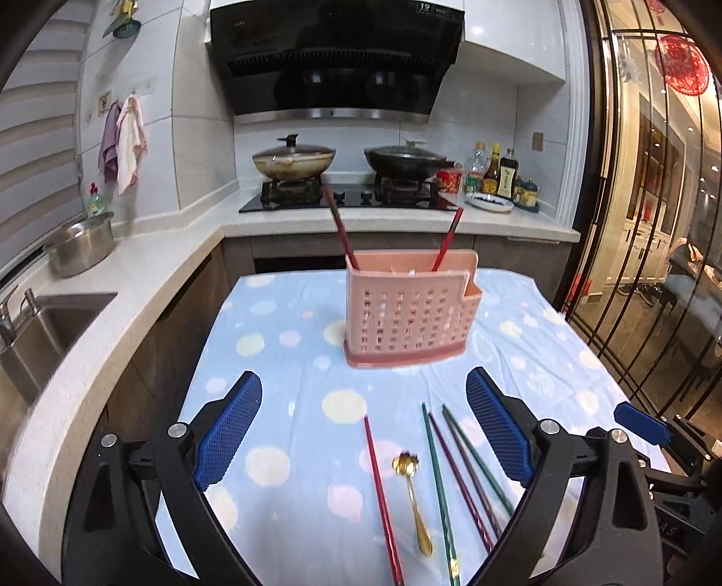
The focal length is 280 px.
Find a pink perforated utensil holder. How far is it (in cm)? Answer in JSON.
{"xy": [404, 318], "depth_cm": 34.2}
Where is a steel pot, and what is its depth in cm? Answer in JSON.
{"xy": [292, 161], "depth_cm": 83.9}
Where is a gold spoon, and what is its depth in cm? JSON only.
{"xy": [404, 464], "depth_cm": 24.8}
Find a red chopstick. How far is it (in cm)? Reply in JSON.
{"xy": [457, 216], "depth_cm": 36.1}
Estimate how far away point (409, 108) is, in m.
1.04
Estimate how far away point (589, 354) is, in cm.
39.1
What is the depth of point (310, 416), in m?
0.30
